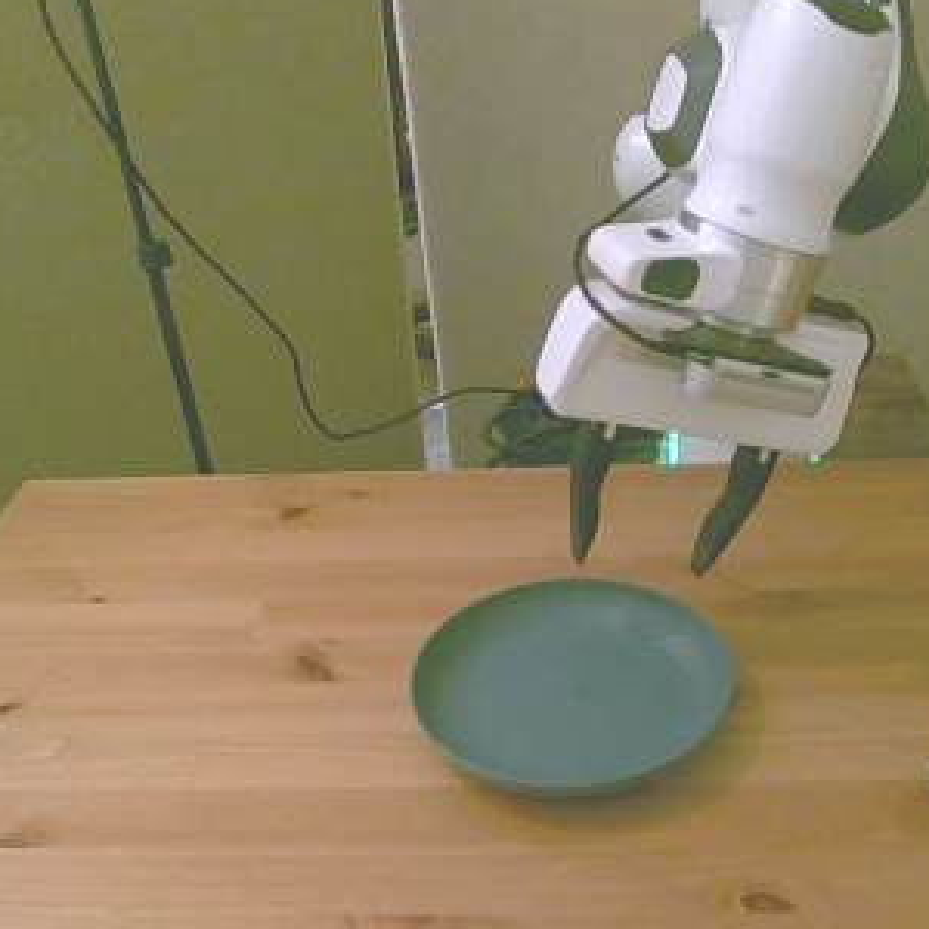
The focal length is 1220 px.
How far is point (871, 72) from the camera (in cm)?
63.2
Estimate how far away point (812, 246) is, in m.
0.669
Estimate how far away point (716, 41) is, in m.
0.696
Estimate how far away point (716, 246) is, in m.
0.667
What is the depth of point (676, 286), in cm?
66.5
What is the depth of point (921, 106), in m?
0.745
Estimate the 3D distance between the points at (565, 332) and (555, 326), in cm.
1.5
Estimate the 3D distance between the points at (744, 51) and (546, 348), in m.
0.192
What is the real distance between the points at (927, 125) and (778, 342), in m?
0.168
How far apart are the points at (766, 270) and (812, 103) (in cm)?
8.8
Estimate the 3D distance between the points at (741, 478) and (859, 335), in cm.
11.3
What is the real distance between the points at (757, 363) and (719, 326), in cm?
4.5
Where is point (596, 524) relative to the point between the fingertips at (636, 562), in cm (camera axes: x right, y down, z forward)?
-2.7, -2.3, -3.8
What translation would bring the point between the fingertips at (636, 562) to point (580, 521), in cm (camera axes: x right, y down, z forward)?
-3.7, -2.5, -3.7
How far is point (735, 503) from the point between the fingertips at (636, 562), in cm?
7.4
